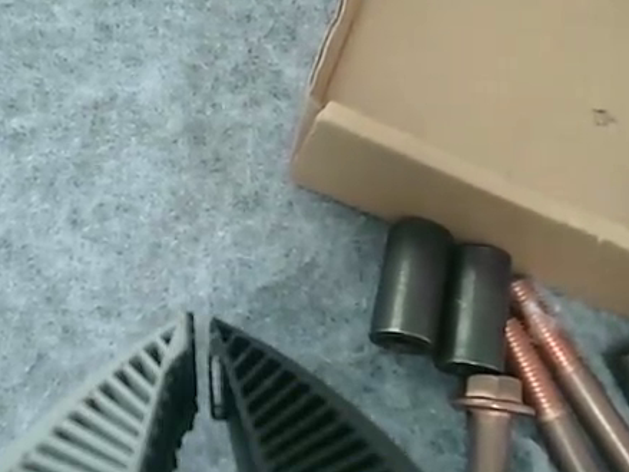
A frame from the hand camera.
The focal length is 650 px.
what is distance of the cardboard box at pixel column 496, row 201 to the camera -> 0.164m.
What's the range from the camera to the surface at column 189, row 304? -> 0.174m.
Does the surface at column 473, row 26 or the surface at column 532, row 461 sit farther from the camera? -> The surface at column 473, row 26.
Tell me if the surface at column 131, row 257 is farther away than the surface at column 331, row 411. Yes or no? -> Yes.
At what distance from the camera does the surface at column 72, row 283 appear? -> 0.169m.
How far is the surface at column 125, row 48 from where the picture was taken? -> 0.199m.
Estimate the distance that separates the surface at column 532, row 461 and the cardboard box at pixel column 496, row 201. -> 0.073m.
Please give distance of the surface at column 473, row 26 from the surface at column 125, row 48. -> 0.117m.
